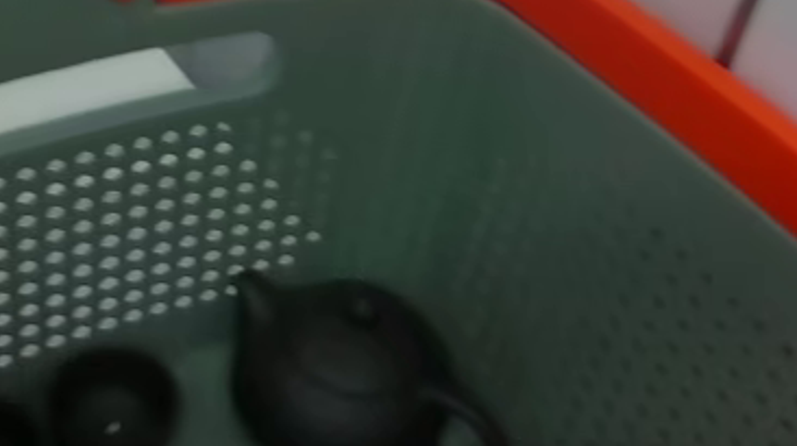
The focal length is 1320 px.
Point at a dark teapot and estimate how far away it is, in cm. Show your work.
Position in the image: (345, 388)
Edges: (234, 377), (451, 377)
Size in the image = 451 - 234 = 217 px
Real size ~ 7.8 cm
Depth = focal length * real size / size in the image = 1320 * 7.8 / 217 = 47.4 cm
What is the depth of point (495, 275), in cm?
47.0
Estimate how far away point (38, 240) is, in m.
0.43
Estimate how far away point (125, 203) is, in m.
0.44
